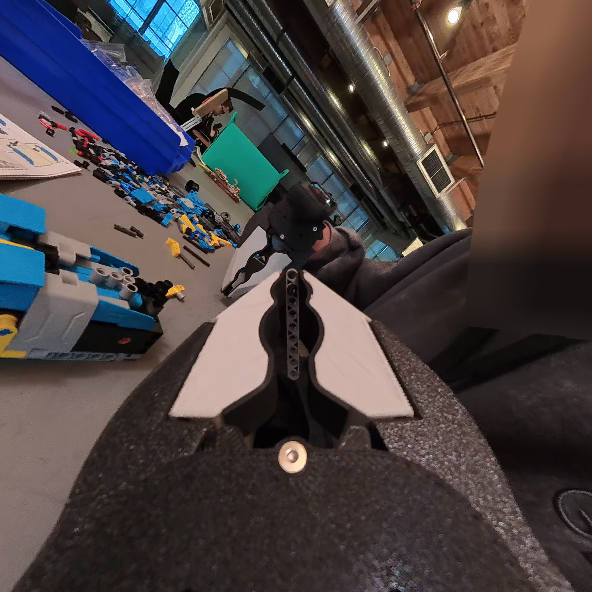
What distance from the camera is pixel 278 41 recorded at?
4540 millimetres

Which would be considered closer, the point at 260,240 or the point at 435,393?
the point at 435,393

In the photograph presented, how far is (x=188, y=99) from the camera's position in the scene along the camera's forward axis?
2.39 meters

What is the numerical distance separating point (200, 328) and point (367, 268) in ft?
1.28

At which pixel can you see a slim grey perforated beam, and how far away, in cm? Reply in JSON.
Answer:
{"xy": [292, 323], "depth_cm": 14.8}

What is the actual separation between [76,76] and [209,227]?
305mm

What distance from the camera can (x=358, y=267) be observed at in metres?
0.45

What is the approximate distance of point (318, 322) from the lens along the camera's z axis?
0.10 meters

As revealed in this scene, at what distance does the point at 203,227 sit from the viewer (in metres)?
0.52

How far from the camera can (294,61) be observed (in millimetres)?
4614

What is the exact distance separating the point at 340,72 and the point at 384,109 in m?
1.99

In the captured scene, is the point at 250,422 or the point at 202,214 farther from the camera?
the point at 202,214

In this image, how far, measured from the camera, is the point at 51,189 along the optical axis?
25.0 cm

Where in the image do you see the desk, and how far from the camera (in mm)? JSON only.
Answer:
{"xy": [96, 416], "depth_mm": 140}

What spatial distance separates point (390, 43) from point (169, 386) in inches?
197.72

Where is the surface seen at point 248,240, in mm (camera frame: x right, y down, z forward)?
(-63, -73, 326)

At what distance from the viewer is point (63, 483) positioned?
0.11 m

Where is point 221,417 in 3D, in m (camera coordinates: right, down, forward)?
(-0.019, 0.031, 0.063)
